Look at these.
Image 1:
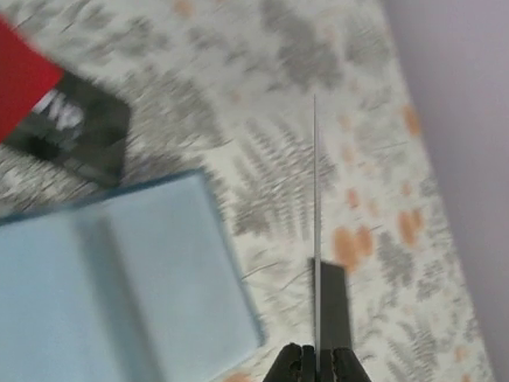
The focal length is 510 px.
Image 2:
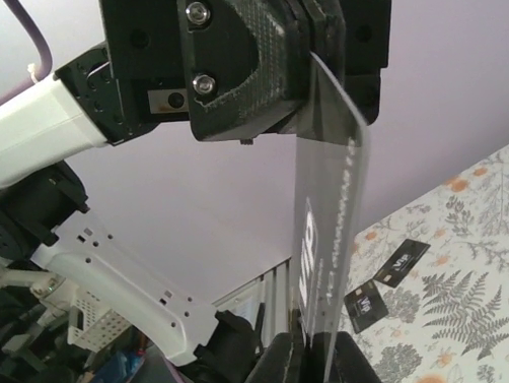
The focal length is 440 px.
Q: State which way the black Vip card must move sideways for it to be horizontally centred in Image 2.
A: Left.
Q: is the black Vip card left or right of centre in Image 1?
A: Left.
